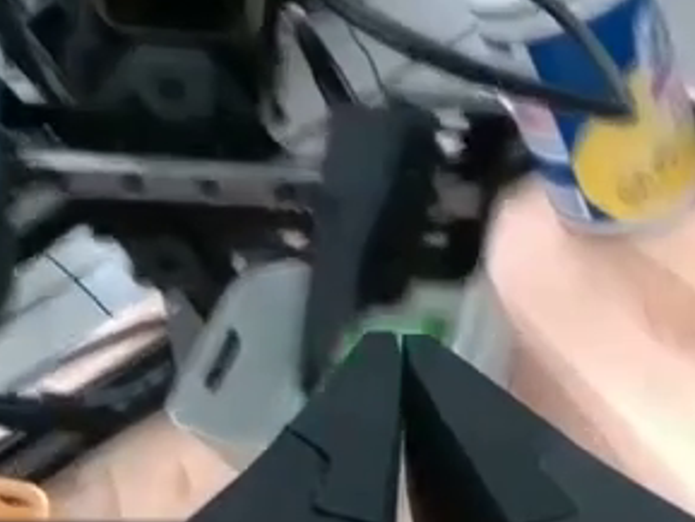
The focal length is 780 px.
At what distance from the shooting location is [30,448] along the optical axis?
64.9 centimetres

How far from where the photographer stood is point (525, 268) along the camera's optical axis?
56.4cm

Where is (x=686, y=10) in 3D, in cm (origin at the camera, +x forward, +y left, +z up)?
(244.0, -106.5, 78.7)

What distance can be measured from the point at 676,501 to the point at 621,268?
0.175 m

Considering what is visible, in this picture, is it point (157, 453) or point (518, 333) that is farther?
point (157, 453)

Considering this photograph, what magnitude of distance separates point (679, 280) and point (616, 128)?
101 mm

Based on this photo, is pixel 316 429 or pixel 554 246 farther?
pixel 554 246

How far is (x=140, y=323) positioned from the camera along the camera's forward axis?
0.749 m

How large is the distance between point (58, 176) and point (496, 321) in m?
0.323

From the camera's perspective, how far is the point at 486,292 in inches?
18.20

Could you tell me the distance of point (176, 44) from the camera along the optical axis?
0.207m

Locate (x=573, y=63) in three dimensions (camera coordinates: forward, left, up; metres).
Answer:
(0.459, -0.133, 0.117)

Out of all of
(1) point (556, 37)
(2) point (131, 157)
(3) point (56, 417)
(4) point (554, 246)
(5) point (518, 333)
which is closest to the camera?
(2) point (131, 157)

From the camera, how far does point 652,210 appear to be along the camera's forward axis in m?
0.521

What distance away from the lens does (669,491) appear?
0.391m

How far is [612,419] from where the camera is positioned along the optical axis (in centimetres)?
43.7

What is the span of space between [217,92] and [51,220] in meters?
0.057

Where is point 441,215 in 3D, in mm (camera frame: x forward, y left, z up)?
(223, -27, 13)

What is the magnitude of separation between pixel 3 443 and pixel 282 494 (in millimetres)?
688

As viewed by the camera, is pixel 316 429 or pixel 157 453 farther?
pixel 157 453

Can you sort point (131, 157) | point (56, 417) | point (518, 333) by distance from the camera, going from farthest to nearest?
point (56, 417), point (518, 333), point (131, 157)

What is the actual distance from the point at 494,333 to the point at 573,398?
0.192 feet

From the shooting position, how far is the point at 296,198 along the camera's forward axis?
21.3 centimetres
